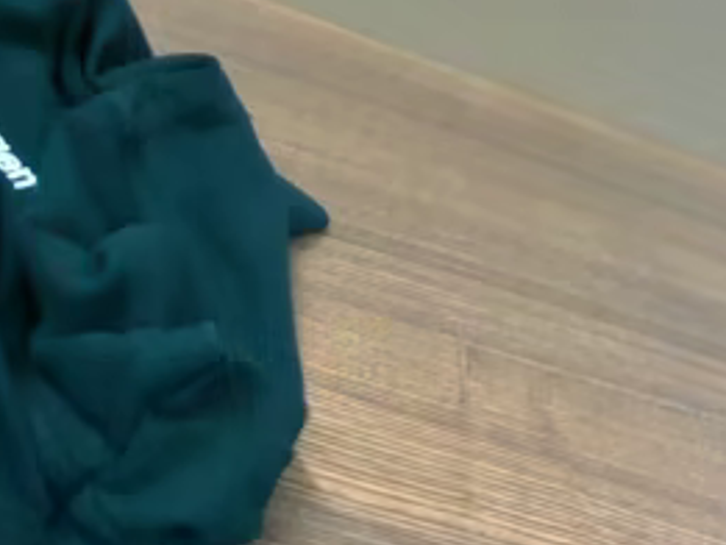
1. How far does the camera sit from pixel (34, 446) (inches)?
9.3 inches
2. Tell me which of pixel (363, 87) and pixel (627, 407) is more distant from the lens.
Pixel (363, 87)
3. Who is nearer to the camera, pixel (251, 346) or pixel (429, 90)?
Pixel (251, 346)
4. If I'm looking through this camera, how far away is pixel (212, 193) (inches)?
13.1 inches
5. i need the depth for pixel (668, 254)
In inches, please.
20.3 inches
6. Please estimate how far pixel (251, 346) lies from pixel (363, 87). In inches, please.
10.3 inches
